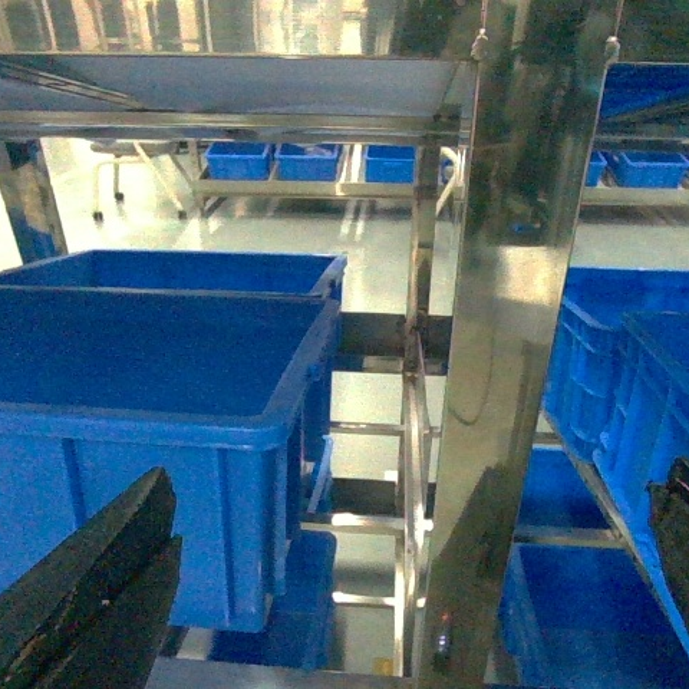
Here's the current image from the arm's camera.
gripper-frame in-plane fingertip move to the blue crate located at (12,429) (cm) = 22.0 to the left, 14.4 down
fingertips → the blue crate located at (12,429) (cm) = 33.2
